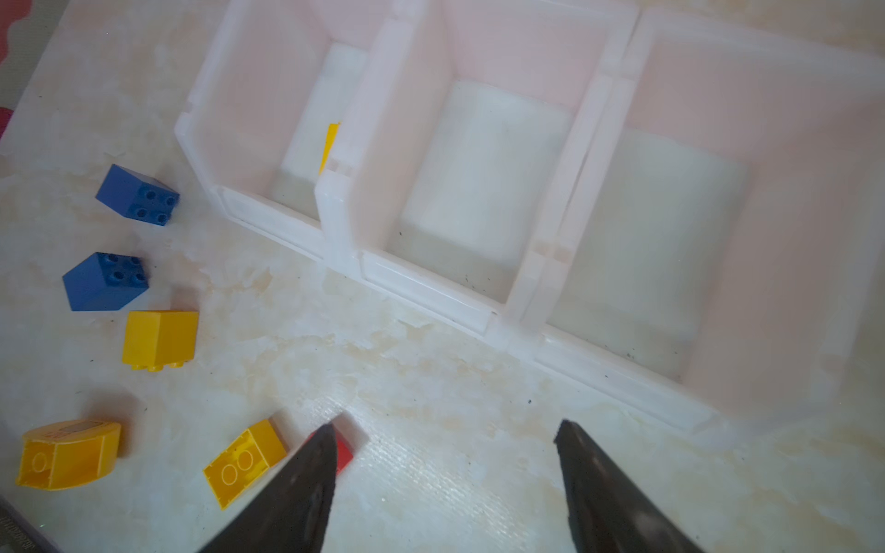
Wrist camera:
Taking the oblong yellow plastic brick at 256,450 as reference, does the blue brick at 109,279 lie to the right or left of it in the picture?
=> Left
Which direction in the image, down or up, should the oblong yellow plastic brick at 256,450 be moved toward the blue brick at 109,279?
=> Up
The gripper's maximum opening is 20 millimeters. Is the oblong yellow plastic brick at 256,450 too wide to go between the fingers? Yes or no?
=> Yes
